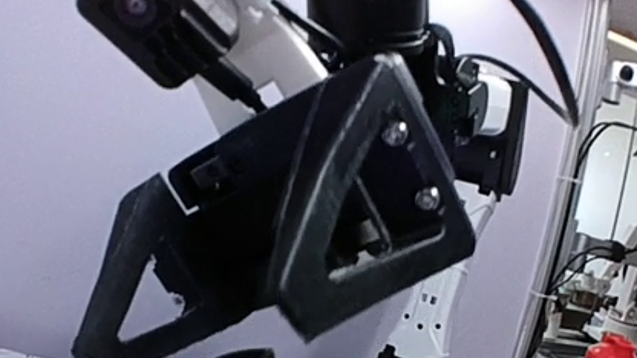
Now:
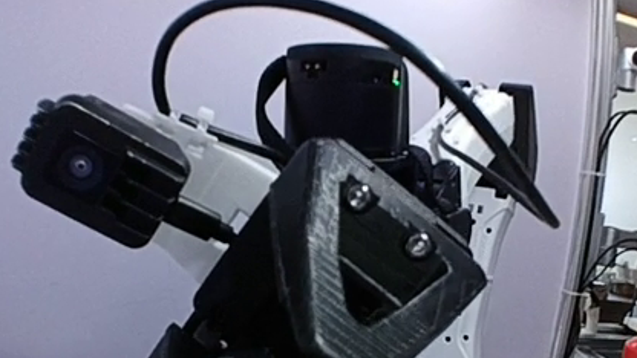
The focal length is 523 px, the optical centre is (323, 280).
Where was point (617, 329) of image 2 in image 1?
[578, 336]
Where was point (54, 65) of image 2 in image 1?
[44, 22]
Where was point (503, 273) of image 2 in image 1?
[478, 267]
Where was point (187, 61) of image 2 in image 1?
hidden
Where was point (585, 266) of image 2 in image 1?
[555, 270]
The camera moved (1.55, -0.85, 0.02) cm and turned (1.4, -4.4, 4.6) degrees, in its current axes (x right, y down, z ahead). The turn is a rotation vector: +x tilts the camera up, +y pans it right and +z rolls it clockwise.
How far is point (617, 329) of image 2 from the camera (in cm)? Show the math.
In image 1: (578, 336)
Lens distortion: too large to triangulate
Estimated depth ~ 125.2 cm
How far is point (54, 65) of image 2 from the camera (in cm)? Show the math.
In image 1: (44, 22)
Lens distortion: too large to triangulate
Estimated depth ~ 65.3 cm
